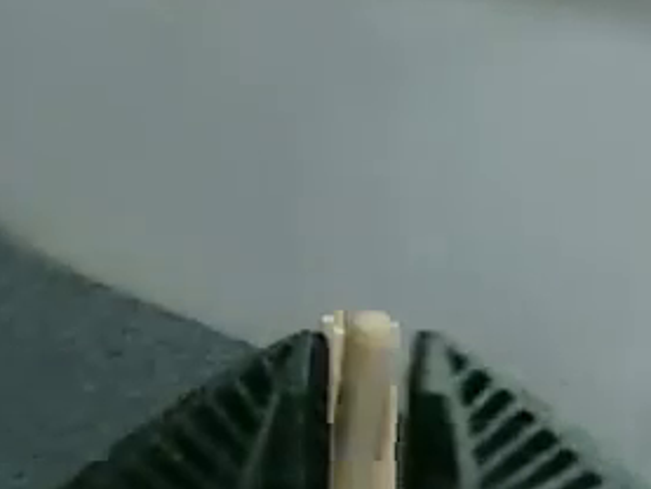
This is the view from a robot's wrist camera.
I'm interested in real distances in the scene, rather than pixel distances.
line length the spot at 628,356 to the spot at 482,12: 0.153 m
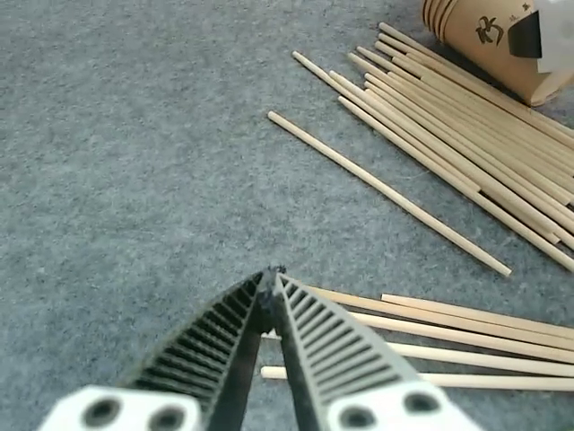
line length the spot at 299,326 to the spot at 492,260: 0.166 m
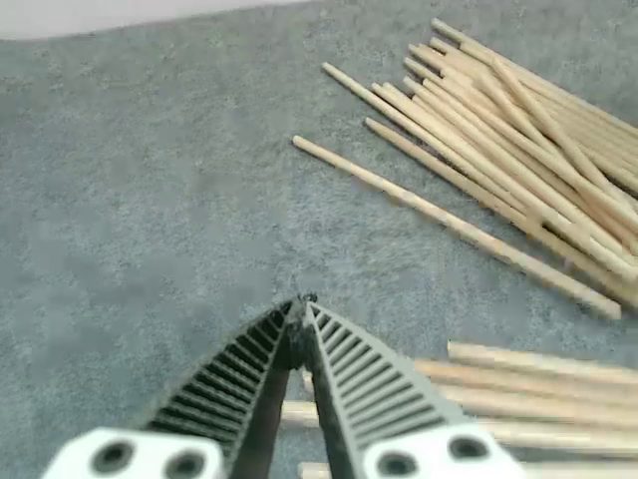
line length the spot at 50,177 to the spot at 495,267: 0.292 m
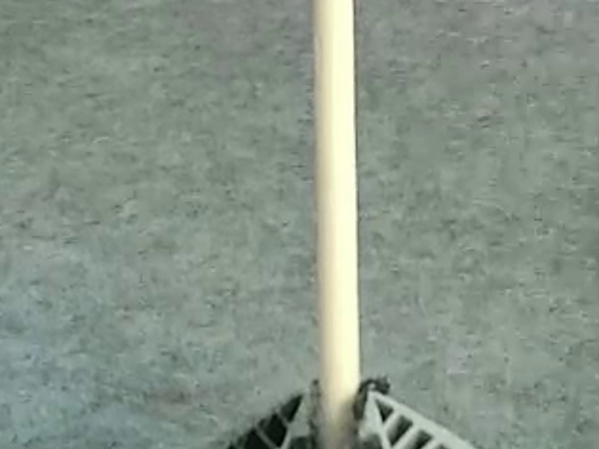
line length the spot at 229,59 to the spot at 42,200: 0.119 m
